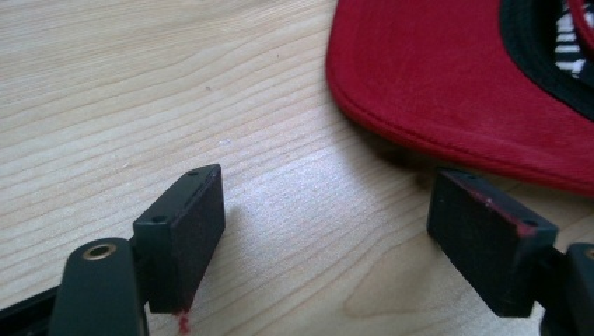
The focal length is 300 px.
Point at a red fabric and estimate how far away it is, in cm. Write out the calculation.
Pixel: (427, 83)
Endpoints: (329, 45), (564, 103)
Apparent size = √((564 - 329)² + (103 - 45)²) = 242 px
True size ≈ 9.5 cm
Distance = focal length · true size / apparent size = 300 · 9.5 / 242 = 11.8 cm
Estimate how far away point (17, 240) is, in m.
0.10
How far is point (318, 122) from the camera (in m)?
0.13
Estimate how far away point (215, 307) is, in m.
0.09
